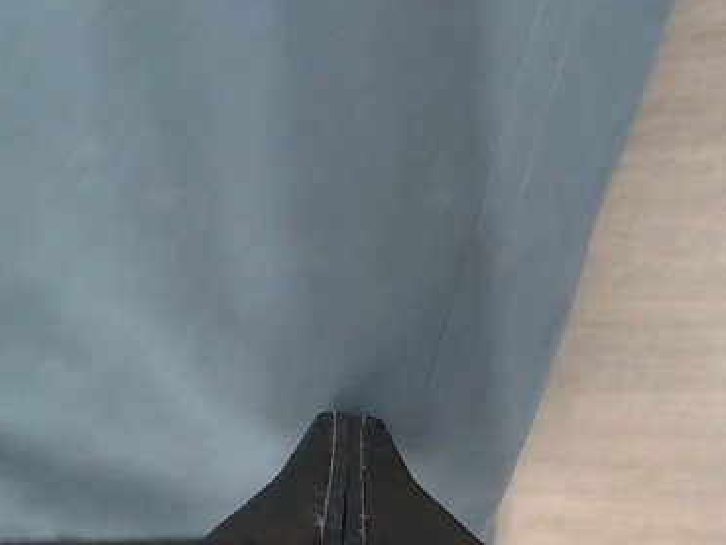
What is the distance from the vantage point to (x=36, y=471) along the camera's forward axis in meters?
0.174

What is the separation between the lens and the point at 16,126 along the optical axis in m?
0.153

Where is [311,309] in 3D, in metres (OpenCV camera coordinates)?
(-0.010, 0.008, 0.154)

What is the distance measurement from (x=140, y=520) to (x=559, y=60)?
0.433ft

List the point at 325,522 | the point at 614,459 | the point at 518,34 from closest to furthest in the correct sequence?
the point at 325,522
the point at 518,34
the point at 614,459

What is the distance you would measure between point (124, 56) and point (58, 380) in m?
0.070

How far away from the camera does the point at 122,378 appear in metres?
0.164

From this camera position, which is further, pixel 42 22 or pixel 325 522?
pixel 42 22

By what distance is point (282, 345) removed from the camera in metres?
0.157

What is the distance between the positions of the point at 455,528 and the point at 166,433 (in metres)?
0.096

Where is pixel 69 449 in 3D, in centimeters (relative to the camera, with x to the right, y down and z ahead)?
(-6.6, 4.0, 17.1)

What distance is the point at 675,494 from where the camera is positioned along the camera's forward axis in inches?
6.04

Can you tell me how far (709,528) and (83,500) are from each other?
13.8 centimetres

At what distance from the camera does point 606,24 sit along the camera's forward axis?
13.1cm

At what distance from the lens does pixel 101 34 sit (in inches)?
5.70

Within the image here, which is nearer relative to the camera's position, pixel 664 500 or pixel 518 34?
pixel 518 34

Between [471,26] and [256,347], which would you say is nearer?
[471,26]

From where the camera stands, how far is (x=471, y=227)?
0.475 feet

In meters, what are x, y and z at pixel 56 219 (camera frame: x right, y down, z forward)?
(-0.062, -0.011, 0.156)

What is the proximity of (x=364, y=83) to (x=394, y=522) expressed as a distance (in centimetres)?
8.1

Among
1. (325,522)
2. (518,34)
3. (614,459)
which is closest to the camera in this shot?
(325,522)

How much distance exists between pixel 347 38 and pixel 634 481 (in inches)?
4.05

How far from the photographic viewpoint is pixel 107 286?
6.24 inches
